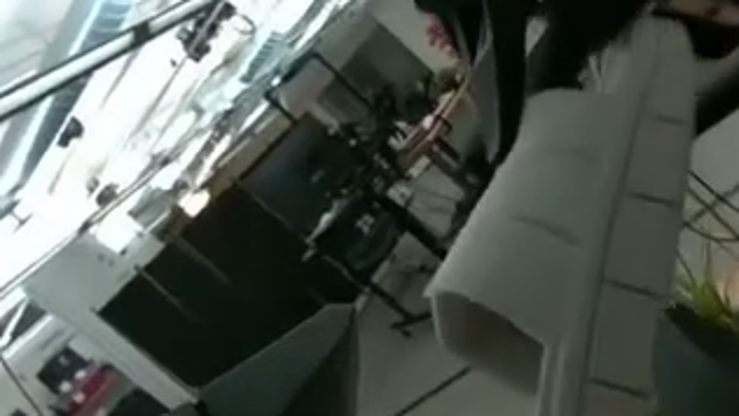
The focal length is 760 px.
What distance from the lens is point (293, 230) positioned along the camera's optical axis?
4.911 meters

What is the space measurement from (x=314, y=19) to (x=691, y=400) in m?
5.123

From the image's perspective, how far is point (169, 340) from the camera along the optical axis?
491.0 cm

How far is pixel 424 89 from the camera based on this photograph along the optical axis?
198.83 inches

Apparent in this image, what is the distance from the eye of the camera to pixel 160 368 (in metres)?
4.900

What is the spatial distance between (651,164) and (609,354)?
0.183ft

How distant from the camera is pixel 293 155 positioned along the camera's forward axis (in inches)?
192.72

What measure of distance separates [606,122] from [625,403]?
7.7 cm

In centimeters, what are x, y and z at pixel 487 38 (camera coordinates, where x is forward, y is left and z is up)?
(23.7, -3.8, 5.3)

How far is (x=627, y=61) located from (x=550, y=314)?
8.4 centimetres

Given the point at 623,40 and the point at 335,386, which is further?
the point at 623,40

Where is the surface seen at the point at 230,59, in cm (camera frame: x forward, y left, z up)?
(500.2, 88.5, 96.1)

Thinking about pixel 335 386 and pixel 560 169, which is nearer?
pixel 335 386

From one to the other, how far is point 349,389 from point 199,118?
503.2 centimetres

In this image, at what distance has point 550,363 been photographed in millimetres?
183

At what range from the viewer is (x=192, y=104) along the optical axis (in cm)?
497.8

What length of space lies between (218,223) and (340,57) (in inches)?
52.70

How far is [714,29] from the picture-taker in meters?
0.271

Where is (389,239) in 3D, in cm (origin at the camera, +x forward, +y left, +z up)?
(484.6, -13.9, -20.1)

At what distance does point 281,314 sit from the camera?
496.7 cm
